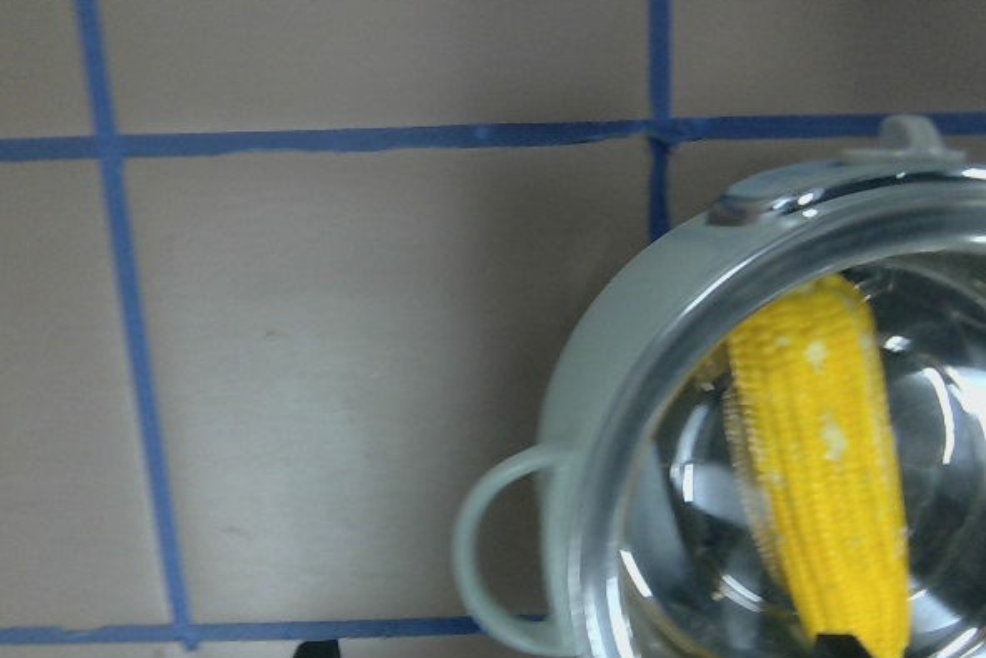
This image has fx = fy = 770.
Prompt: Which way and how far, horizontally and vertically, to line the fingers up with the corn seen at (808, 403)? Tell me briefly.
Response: You'd go 10.1 centimetres right and 3.3 centimetres up.

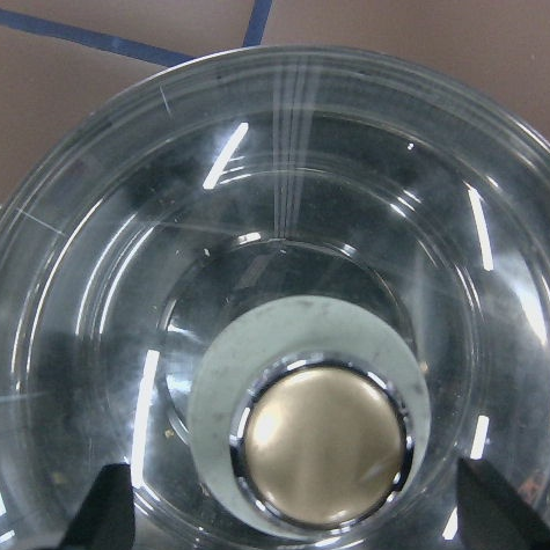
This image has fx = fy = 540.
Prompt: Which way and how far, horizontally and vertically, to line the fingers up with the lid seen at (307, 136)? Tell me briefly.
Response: You'd go 1.0 centimetres right and 10.9 centimetres up.

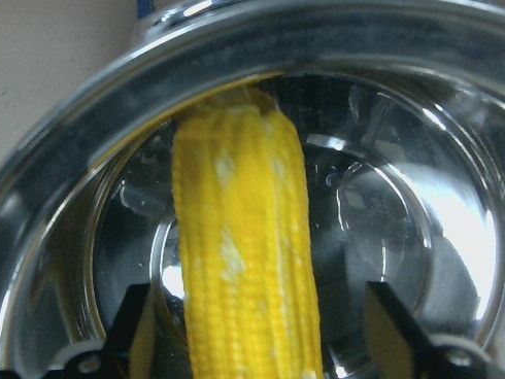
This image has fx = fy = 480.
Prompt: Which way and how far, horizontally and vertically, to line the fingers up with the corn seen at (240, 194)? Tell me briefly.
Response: You'd go 0.5 centimetres left and 3.7 centimetres up.

